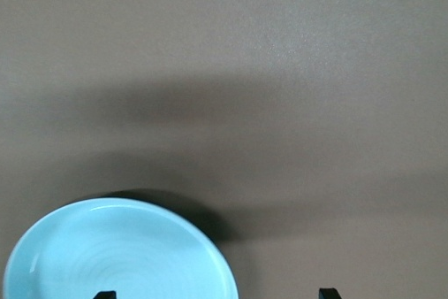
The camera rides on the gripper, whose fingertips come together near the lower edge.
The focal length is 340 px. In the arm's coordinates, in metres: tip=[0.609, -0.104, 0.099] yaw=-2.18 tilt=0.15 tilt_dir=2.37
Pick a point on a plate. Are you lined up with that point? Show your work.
Plate: at (129, 247)
Going straight down, the gripper lands at: (228, 211)
Offset right in the image ≈ -0.081 m
Offset up in the image ≈ -0.029 m
Image right, in the arm's axes = (cos(yaw), sin(yaw)) = (cos(-2.18), sin(-2.18)) = (-0.572, -0.820)
Image up, in the arm's axes = (-sin(yaw), cos(yaw)) = (0.820, -0.572)
Move = offset right * image right + offset up * image up = -0.081 * (-0.572, -0.820) + (-0.029) * (0.820, -0.572) = (0.023, 0.083) m
New position = tip + move = (0.609, -0.104) + (0.023, 0.083) = (0.632, -0.021) m
Distance to move = sqrt(0.023^2 + 0.083^2) = 0.086 m
Lined up (within 0.02 m)? 0.086 >= 0.02, so no
